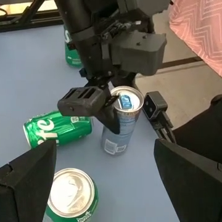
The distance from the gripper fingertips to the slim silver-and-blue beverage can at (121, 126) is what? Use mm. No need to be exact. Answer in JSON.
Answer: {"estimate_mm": 210}
